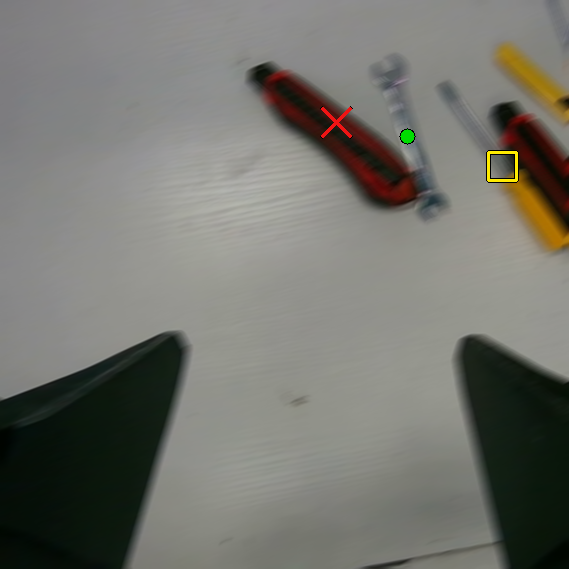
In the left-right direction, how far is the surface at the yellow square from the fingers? 0.135 metres to the right.
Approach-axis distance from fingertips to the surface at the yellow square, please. About 0.226 metres.
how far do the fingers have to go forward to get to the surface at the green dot About 0.245 metres.
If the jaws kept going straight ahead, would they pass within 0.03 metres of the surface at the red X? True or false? False.
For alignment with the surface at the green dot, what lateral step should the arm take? 0.060 metres to the right.
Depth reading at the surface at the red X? About 0.348 metres.
